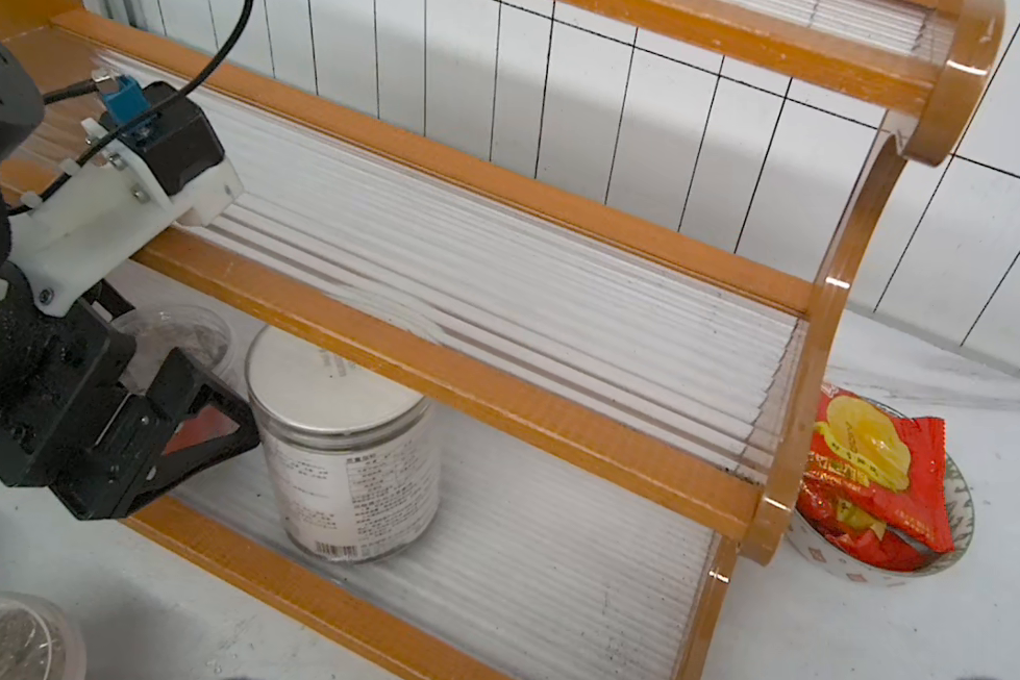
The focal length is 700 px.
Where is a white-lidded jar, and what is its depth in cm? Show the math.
Position in the image: (347, 429)
Opposite edges: (264, 456), (433, 416)
Size in pixels = √((433 − 264)² + (456 − 416)²) = 174 px
Real size ≈ 7.6 cm
Distance = focal length × real size ÷ size in pixels = 700 × 7.6 ÷ 174 = 30.6 cm
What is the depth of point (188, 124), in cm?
23.6
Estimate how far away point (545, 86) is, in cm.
66.4
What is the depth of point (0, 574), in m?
0.35
